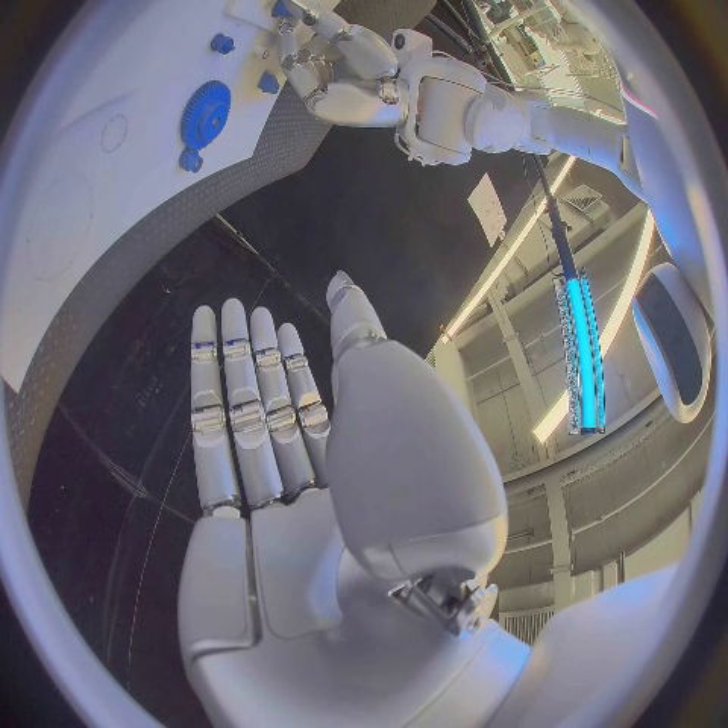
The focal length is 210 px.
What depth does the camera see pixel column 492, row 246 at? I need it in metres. 1.024 m
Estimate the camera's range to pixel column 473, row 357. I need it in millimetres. 2740 mm
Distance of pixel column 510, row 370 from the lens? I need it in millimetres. 2280 mm
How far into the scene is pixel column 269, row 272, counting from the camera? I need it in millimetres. 840 mm
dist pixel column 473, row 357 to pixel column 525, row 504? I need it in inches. 70.1 in
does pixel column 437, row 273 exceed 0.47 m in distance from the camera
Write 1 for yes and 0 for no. 1
